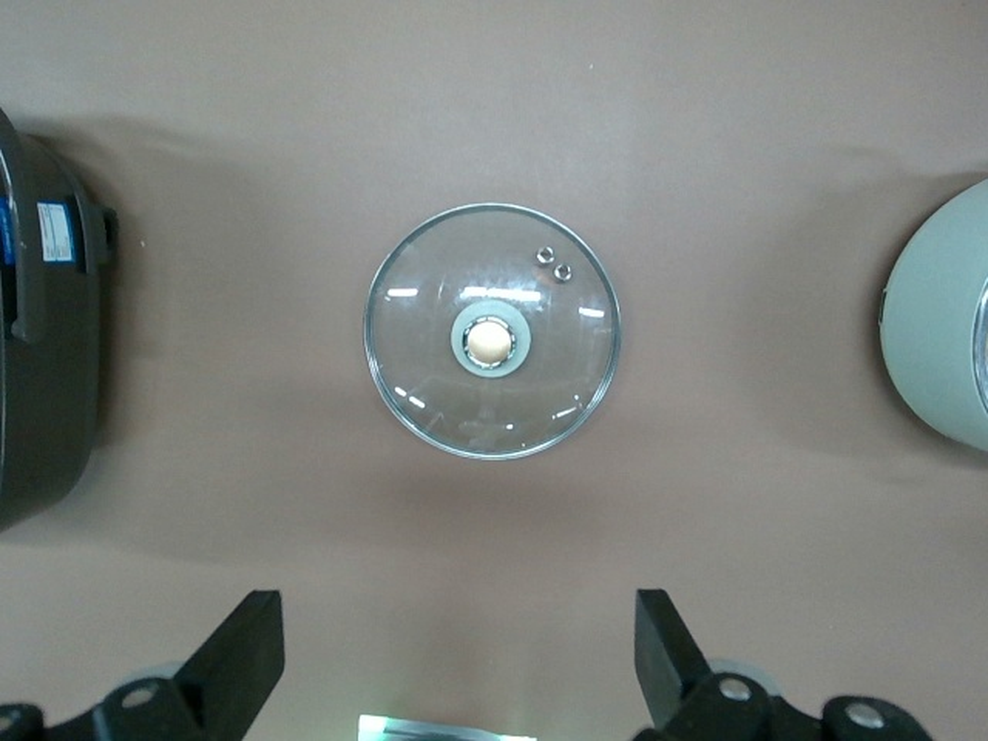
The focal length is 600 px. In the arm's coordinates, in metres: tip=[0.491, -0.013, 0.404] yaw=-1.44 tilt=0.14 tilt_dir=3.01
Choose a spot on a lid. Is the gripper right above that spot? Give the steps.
Lid: pixel (491, 323)
Spot straight below the gripper: (502, 354)
Offset right in the image ≈ -0.009 m
Offset up in the image ≈ 0.027 m
Image right, in the arm's axes = (cos(yaw), sin(yaw)) = (cos(-1.44), sin(-1.44)) = (0.130, -0.991)
Image up, in the arm's axes = (-sin(yaw), cos(yaw)) = (0.991, 0.130)
Move = offset right · image right + offset up · image up = -0.009 · (0.130, -0.991) + 0.027 · (0.991, 0.130) = (0.026, 0.012) m
Goal = tip + move = (0.491, -0.013) + (0.026, 0.012) = (0.517, -0.001) m
Distance to move = √(0.026² + 0.012²) = 0.029 m
Lined up (within 0.02 m)? 0.029 ≥ 0.02, so no
